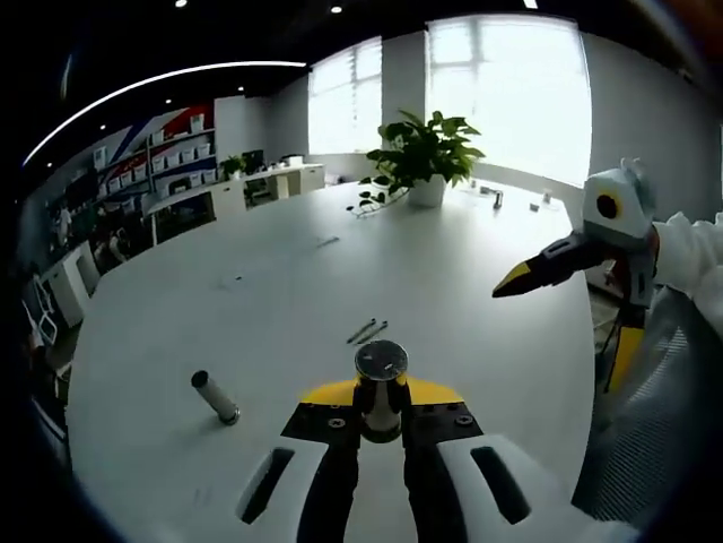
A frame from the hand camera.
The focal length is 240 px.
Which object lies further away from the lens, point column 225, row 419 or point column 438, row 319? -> point column 438, row 319
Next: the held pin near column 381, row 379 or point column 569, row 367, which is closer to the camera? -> the held pin near column 381, row 379
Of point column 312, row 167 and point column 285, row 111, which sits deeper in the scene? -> point column 285, row 111
